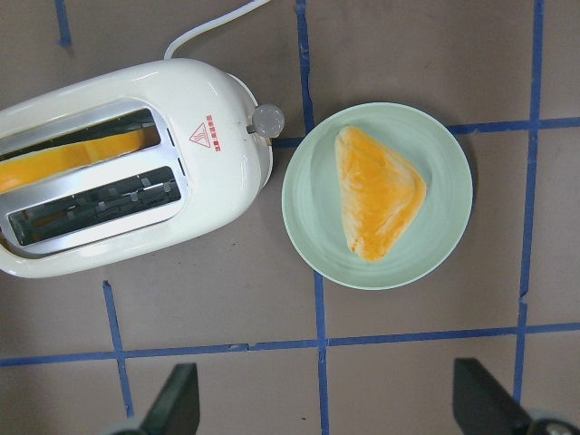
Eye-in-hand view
At which pixel can you see the grey knob, and how far away, in centimetres?
(267,117), 31.1 cm
